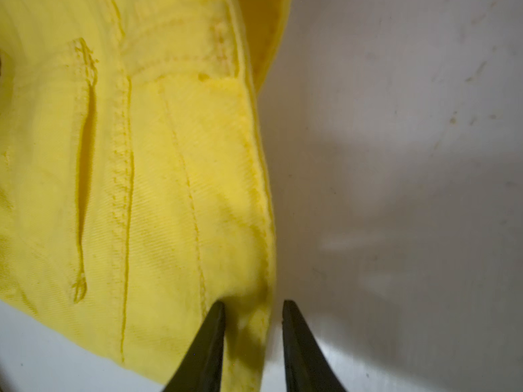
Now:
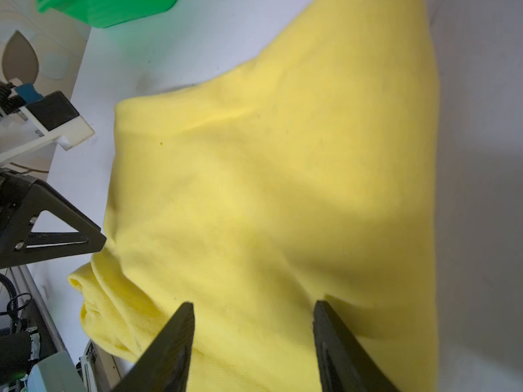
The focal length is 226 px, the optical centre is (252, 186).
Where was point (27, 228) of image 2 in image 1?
moved
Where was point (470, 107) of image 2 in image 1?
[308, 5]
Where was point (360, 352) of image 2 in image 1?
on the gripper
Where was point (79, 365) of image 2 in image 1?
out of view
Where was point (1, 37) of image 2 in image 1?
out of view
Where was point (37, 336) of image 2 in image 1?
out of view
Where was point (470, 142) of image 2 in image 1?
[311, 44]
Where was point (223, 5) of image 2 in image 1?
out of view
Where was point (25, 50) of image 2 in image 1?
out of view
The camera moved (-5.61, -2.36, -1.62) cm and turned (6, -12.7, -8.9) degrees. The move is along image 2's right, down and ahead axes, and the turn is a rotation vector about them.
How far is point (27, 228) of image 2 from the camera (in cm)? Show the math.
In image 1: it moved, so can't triangulate
Depth by eye ≈ 19.7 cm
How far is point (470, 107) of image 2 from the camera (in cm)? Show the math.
In image 1: (308, 5)
Lens distortion: small, but non-square pixels can throw off triangulation
Depth by eye ≈ 12.3 cm
